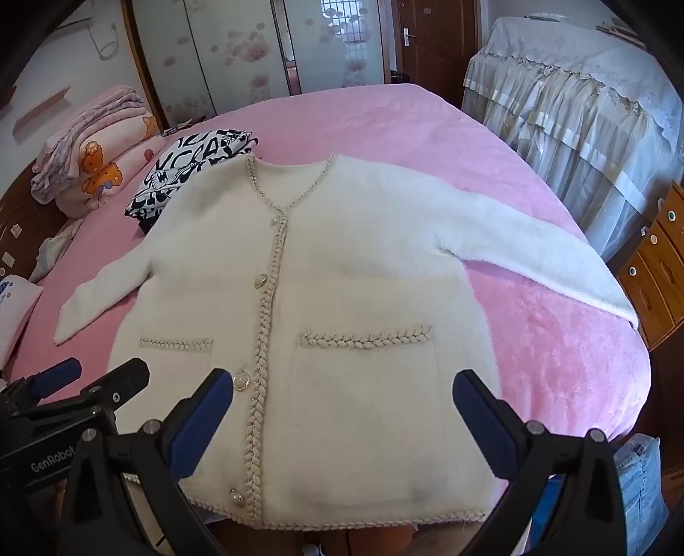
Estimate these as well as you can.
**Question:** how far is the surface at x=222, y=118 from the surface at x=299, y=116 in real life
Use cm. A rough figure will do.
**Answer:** 69 cm

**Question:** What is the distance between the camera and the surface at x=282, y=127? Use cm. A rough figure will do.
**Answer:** 79 cm

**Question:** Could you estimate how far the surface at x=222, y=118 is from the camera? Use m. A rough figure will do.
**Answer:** 1.15 m

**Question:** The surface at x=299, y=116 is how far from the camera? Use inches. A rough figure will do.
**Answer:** 34 in

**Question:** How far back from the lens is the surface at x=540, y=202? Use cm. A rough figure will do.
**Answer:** 39 cm

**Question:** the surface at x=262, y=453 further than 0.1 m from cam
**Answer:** Yes

